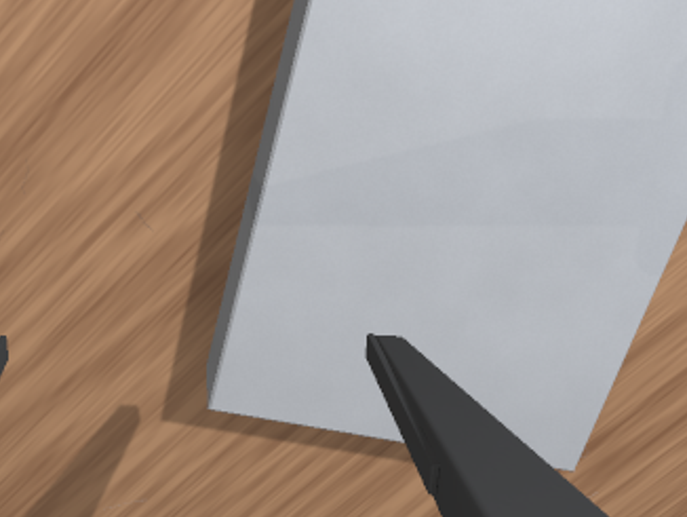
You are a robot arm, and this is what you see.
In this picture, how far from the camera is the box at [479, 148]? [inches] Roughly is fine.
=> 8 in
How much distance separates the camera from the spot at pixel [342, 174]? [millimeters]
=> 193 mm
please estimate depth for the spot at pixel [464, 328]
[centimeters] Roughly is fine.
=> 22 cm
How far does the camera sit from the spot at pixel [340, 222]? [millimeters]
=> 198 mm
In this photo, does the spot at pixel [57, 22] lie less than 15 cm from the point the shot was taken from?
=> no
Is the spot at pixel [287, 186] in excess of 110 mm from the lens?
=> yes
